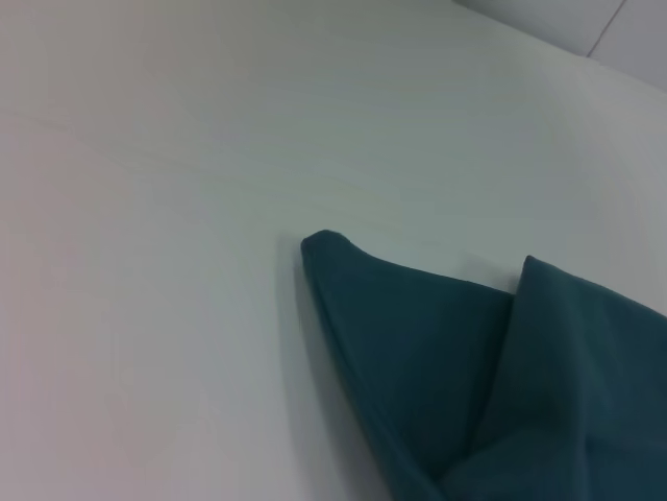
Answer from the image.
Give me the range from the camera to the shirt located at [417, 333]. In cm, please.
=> ~30.0 cm.
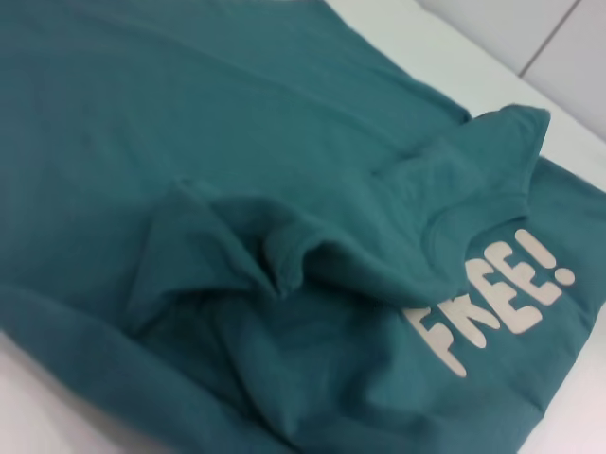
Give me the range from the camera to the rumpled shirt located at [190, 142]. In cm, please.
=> ~36.1 cm.
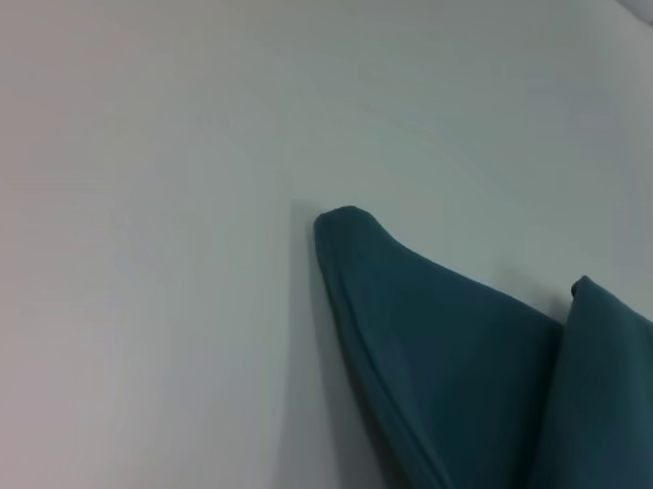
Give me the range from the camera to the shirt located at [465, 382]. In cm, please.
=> ~28.7 cm.
